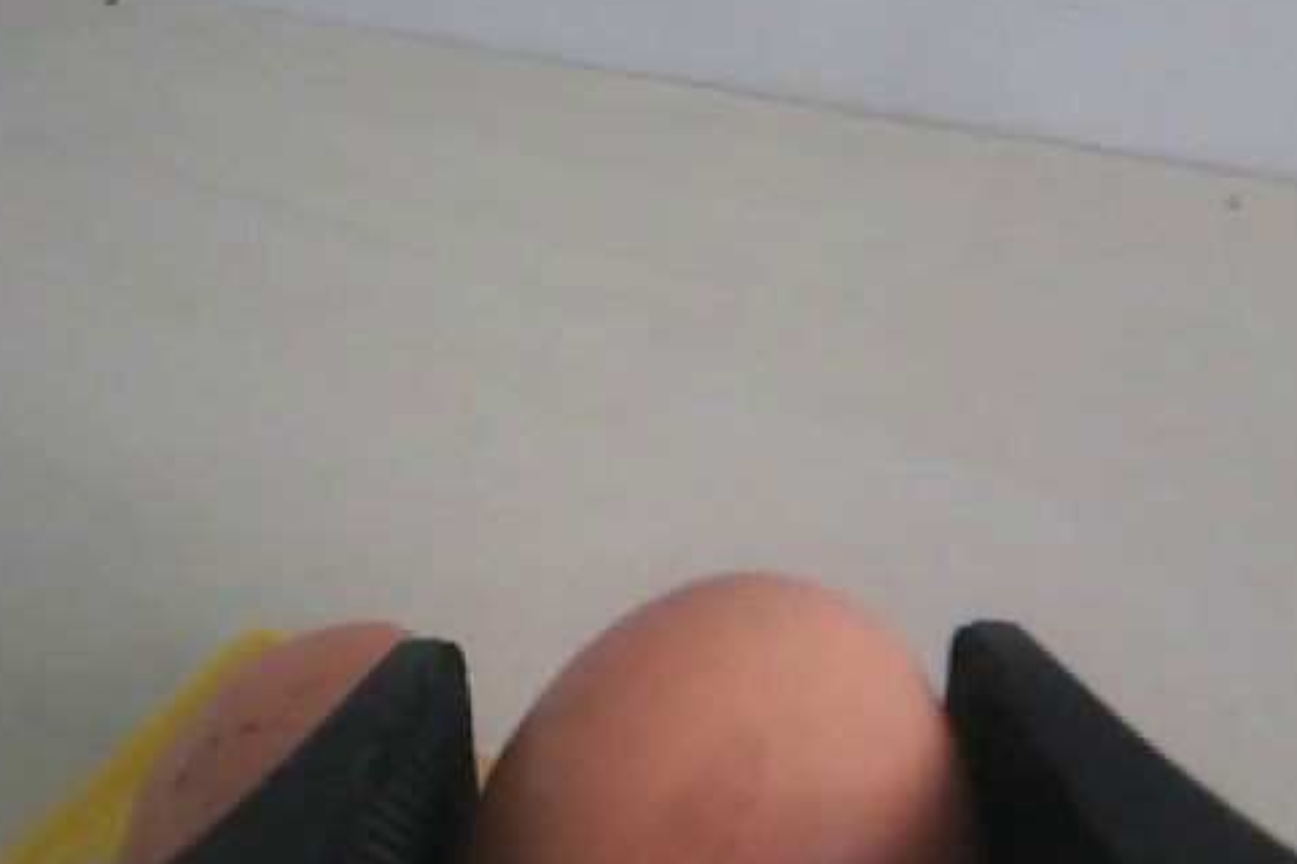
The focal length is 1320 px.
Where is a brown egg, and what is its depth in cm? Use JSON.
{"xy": [725, 859], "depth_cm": 8.9}
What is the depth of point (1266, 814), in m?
0.22
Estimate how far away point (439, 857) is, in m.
0.10
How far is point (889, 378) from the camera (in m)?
0.31
